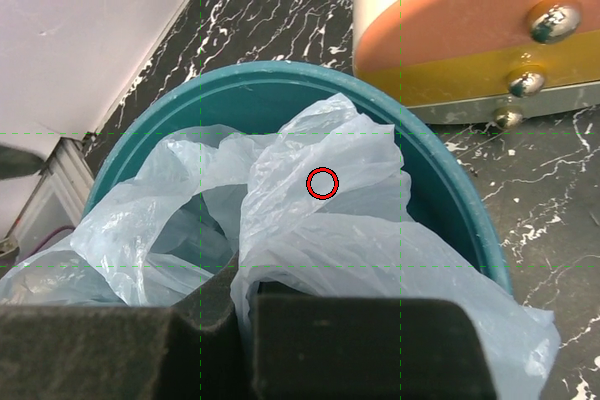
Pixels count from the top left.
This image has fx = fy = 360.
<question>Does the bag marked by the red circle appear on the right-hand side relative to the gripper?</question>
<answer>yep</answer>
